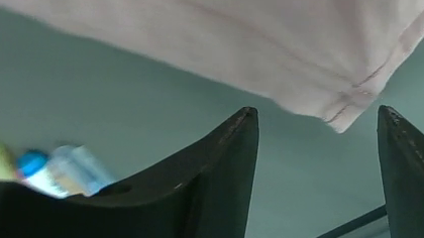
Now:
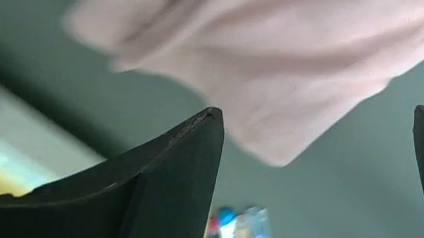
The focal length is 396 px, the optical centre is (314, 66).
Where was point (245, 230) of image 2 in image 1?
[68, 180]
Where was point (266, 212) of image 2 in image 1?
[86, 151]
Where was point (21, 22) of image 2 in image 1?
out of view
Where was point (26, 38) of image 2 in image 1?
out of view
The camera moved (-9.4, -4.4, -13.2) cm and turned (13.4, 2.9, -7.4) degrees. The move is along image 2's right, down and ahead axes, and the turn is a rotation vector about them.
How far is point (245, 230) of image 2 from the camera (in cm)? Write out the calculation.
Match in image 1: (68, 180)
Lens distortion: small
Without the rotation = (68, 180) rotated by (-13.4, -2.9, 7.4) degrees = (-7, 256)
Disparity in x = -7 - 245 = -252 px
Pixels from centre = -7 - 314 = -321 px
Depth = (focal length * move right - pixels from centre * move ahead) / disparity = (396 * (-9.4) - (-321) * (-13.2)) / (-252) = (-3722.4 - 4237.2) / (-252) = -7959.6 / (-252) = 31.6 cm
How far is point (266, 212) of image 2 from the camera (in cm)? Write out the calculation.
Match in image 1: (86, 151)
Lens distortion: small
Without the rotation = (86, 151) rotated by (-13.4, -2.9, 7.4) degrees = (23, 223)
Disparity in x = 23 - 266 = -243 px
Pixels from centre = 23 - 314 = -291 px
Depth = (focal length * move right - pixels from centre * move ahead) / disparity = (396 * (-9.4) - (-291) * (-13.2)) / (-243) = (-3722.4 - 3841.2) / (-243) = -7563.6 / (-243) = 31.1 cm
